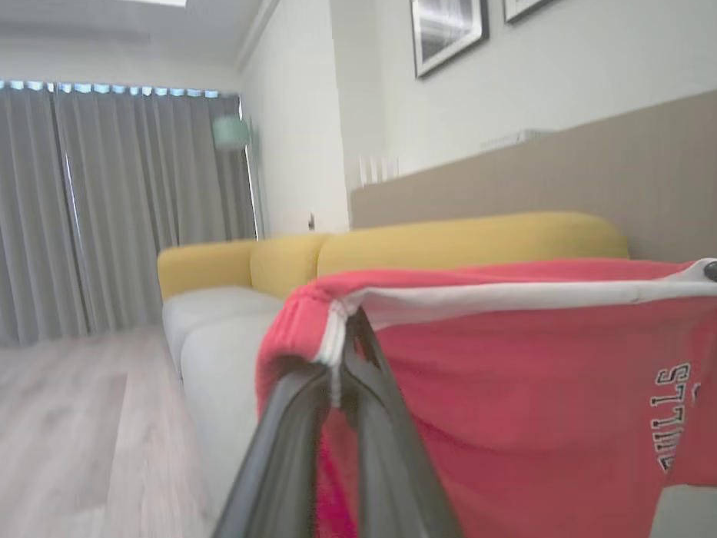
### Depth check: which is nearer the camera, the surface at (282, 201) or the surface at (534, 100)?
surface at (534, 100)

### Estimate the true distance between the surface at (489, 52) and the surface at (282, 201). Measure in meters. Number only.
1.85

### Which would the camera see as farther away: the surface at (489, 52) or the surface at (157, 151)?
surface at (157, 151)

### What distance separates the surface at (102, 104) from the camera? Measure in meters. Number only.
3.05

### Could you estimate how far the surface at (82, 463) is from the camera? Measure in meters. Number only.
1.13

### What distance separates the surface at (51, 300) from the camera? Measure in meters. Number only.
2.89

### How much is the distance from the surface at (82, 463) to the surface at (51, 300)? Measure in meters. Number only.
2.44

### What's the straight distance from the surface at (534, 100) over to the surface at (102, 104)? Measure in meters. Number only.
3.37

